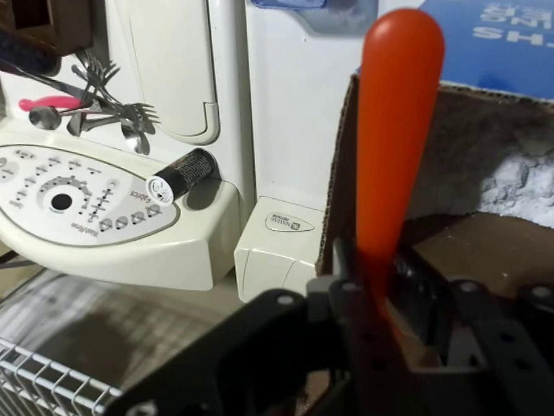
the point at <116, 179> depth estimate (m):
0.69
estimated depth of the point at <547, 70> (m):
0.20
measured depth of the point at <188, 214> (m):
0.63
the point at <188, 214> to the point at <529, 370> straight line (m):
0.57
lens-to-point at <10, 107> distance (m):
0.75
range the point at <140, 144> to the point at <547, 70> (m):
0.57
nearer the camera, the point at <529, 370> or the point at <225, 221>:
point at <529, 370>
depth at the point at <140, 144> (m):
0.68
